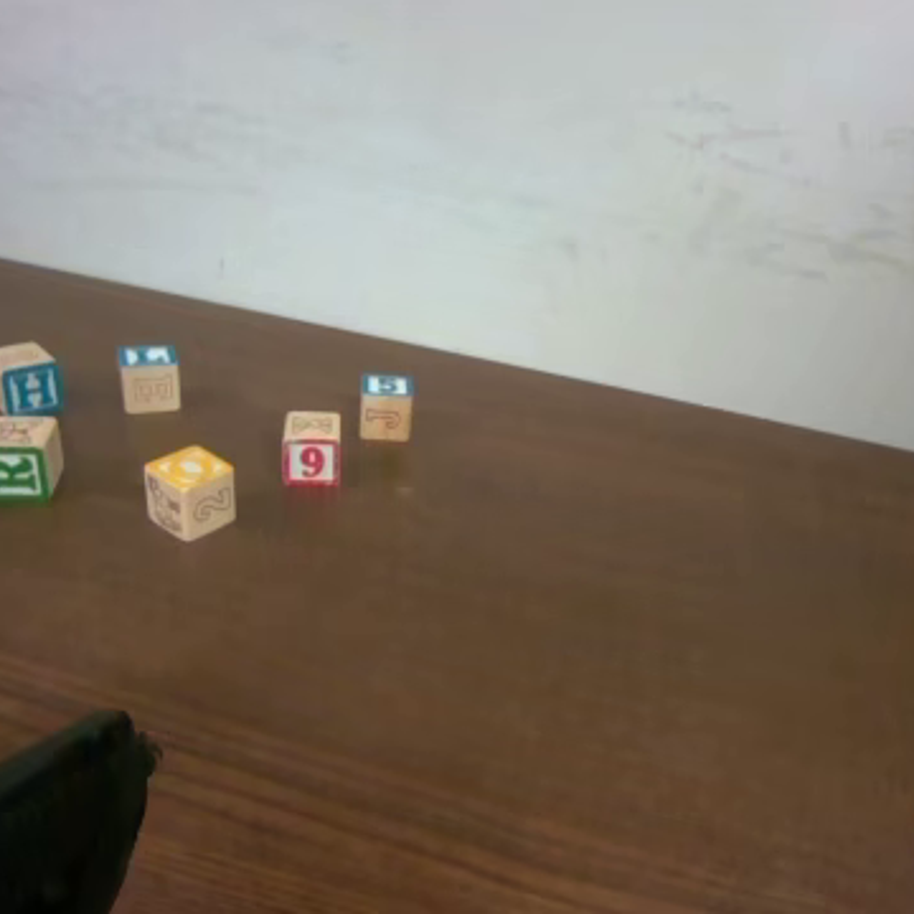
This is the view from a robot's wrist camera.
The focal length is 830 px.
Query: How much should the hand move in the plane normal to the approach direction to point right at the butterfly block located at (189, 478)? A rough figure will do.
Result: left by 16 cm, then down by 10 cm
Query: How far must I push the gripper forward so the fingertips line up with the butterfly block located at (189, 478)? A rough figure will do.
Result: 27 cm
